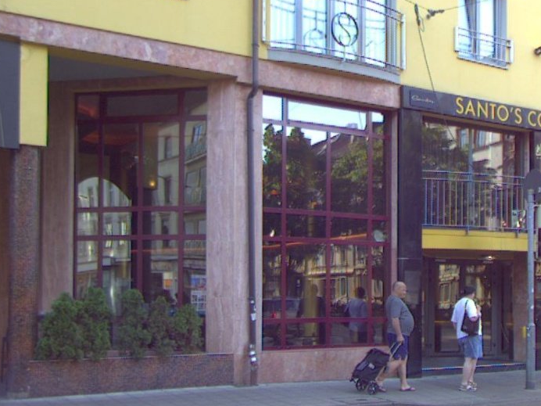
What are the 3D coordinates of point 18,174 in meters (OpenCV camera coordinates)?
(-3.58, -0.38, 11.36)

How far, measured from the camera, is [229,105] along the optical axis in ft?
43.0

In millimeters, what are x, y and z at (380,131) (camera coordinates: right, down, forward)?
(2099, -1290, 14657)

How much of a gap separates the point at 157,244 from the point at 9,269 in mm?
9327

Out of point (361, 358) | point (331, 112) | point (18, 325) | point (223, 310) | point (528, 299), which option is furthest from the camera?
point (331, 112)

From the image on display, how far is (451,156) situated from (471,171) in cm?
67

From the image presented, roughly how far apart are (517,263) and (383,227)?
358cm

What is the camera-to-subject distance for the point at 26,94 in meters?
11.5

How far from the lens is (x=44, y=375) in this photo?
36.9 ft

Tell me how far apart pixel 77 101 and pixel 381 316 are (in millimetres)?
7724

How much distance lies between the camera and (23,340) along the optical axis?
36.9 feet

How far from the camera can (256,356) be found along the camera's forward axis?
12.9 meters

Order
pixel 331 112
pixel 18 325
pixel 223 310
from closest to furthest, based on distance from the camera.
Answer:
pixel 18 325 < pixel 223 310 < pixel 331 112

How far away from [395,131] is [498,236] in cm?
294

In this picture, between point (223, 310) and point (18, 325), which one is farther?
point (223, 310)

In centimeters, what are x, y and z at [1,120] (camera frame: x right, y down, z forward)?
(-377, -108, 1131)

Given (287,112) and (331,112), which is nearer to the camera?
(287,112)

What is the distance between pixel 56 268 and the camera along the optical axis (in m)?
13.5

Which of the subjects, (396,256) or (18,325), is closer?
(18,325)

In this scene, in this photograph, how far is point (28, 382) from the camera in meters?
11.1

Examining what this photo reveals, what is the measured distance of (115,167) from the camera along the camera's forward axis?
1946 centimetres

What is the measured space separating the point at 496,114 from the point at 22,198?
31.1ft

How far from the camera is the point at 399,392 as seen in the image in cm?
1144
